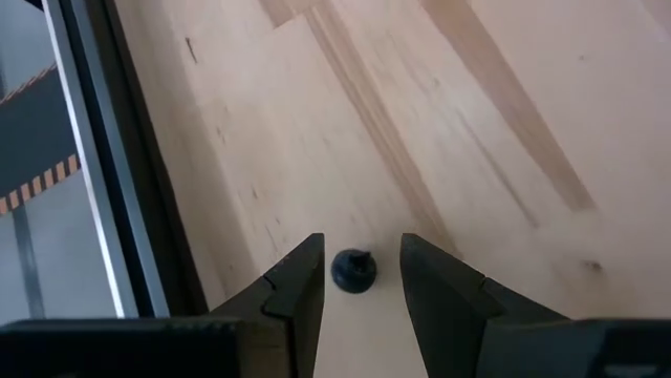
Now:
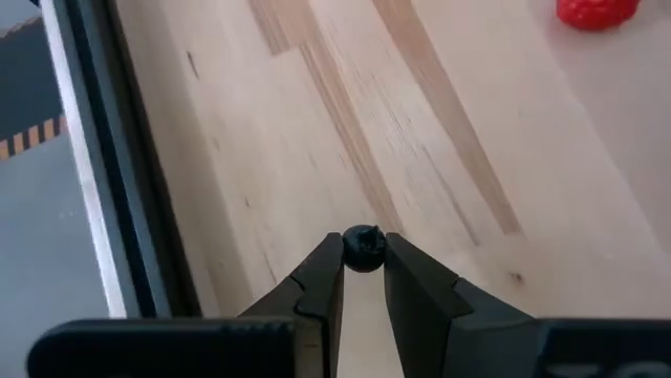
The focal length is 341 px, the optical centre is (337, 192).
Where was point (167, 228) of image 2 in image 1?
[170, 228]
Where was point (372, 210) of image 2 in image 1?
[400, 193]
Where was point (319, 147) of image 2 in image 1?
[332, 124]
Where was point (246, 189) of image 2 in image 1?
[253, 179]
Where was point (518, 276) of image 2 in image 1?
[594, 265]
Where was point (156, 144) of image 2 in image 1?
[158, 138]
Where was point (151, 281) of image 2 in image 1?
[151, 288]
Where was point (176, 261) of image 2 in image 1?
[181, 265]
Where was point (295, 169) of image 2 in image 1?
[306, 152]
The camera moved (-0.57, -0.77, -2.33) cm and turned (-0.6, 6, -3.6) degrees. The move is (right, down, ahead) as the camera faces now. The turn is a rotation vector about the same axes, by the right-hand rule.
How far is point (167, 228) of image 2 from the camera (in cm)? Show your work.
Match in image 1: (170, 228)
Lens distortion: small
Without the rotation = (170, 228) rotated by (0.6, -6, 3.6) degrees = (121, 214)
Shift in x = 121 - 167 = -46 px
Pixels from centre = 121 - 337 = -216 px
Depth = (focal length * move right - pixels from centre * move ahead) / shift = (341 * (-0.57) - (-216) * (-2.33)) / (-46) = (-194.37 - 503.28) / (-46) = -697.65 / (-46) = 15.2 cm
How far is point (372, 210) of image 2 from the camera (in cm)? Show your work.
Match in image 1: (400, 193)
Lens distortion: small
Without the rotation = (400, 193) rotated by (0.6, -6, 3.6) degrees = (364, 192)
Shift in y = 192 - 210 = -18 px
Pixels from centre = 192 - 192 = 0 px
Depth = (focal length * move down - pixels from centre * move ahead) / shift = (341 * (-0.77) - 0 * (-2.33)) / (-18) = (-262.57 - 0) / (-18) = -262.57 / (-18) = 14.6 cm
